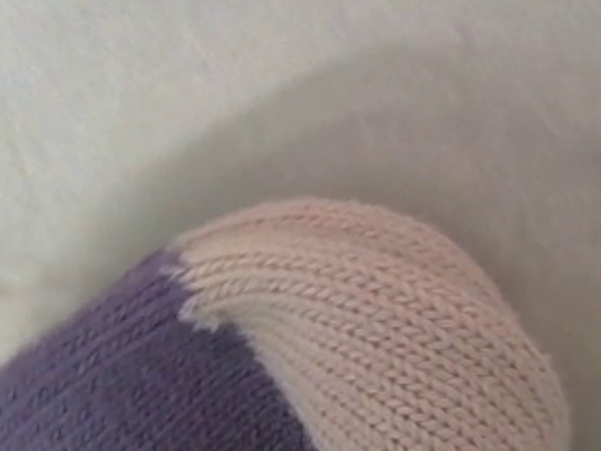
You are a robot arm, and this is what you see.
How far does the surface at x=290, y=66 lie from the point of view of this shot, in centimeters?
approximately 9.1 cm
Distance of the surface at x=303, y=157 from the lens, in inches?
approximately 3.7 in
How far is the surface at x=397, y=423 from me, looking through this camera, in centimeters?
approximately 7.2 cm
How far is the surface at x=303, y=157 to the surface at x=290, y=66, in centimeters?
approximately 1.0 cm
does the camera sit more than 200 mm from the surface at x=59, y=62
no
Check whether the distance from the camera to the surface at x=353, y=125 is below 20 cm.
yes
